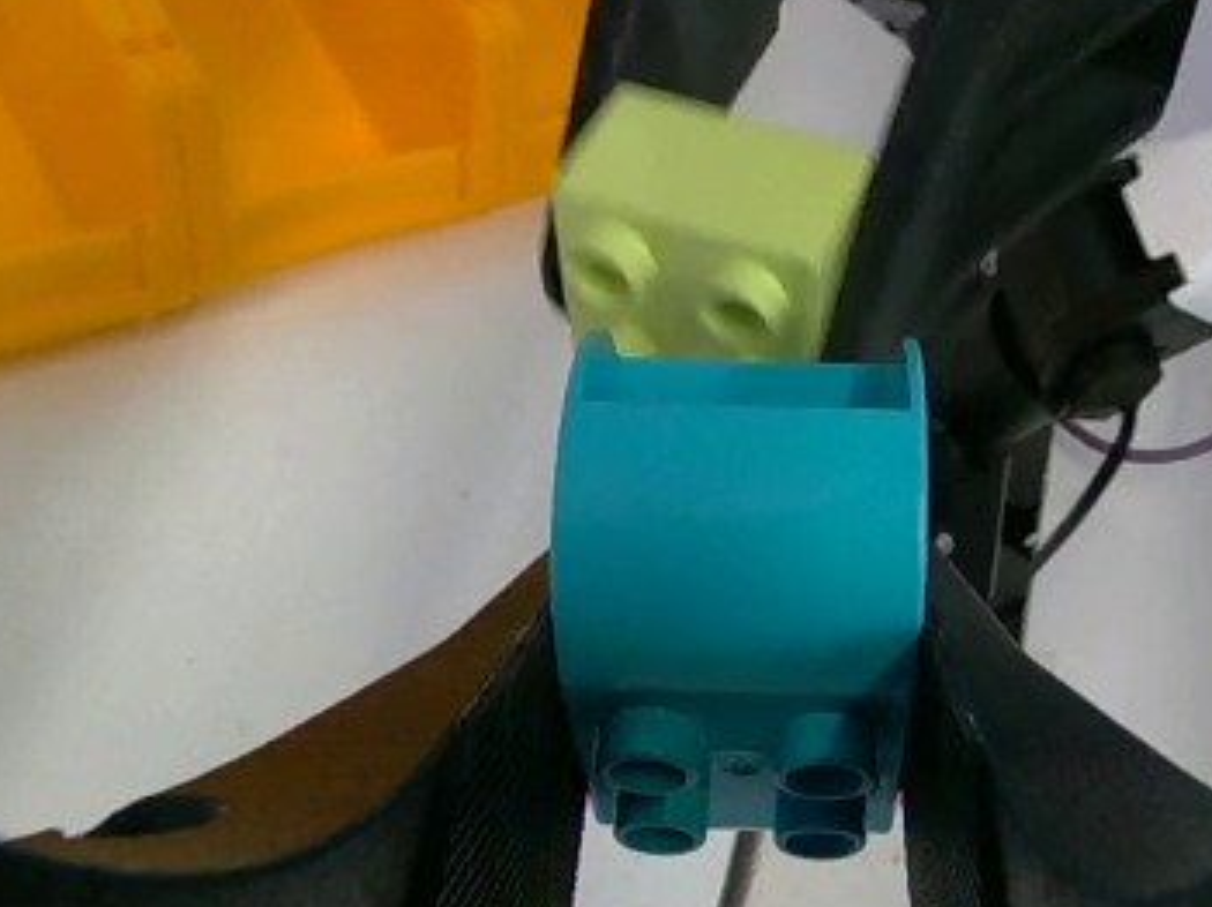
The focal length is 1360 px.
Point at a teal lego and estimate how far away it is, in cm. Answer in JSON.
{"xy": [742, 500], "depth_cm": 11.5}
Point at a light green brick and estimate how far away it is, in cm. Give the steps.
Location: (704, 223)
Endpoints: (556, 198), (840, 276)
Apparent size = √((840 - 556)² + (276 - 198)²) = 295 px
Actual size ≈ 3.2 cm
Depth = focal length × actual size / apparent size = 1360 × 3.2 / 295 = 14.8 cm
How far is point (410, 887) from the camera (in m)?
0.076
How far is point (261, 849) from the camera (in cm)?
7.0
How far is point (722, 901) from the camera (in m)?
0.460
